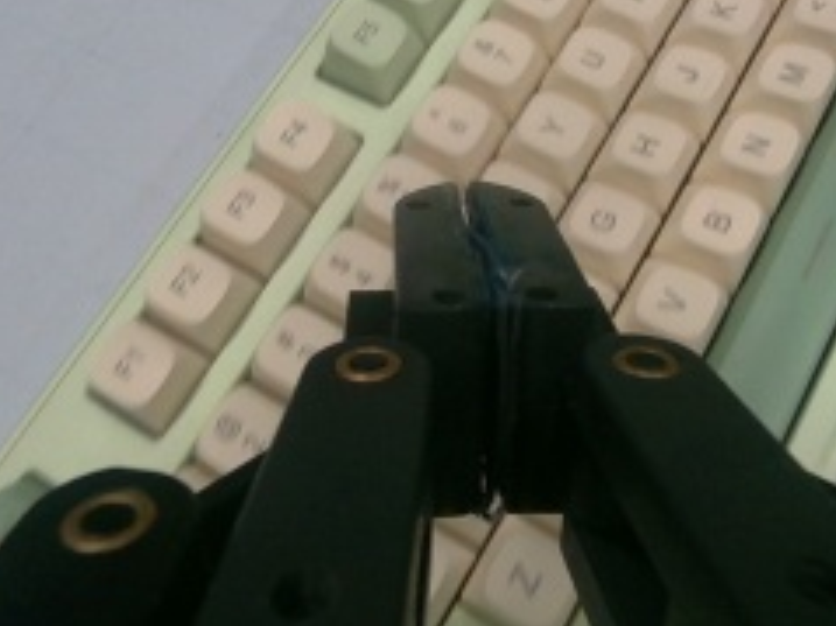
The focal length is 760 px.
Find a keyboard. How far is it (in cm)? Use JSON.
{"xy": [708, 57], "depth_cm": 15.8}
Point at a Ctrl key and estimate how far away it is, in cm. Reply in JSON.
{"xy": [148, 368], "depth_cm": 14.5}
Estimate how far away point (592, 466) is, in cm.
8.1
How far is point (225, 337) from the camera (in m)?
0.15
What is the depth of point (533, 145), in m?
0.16
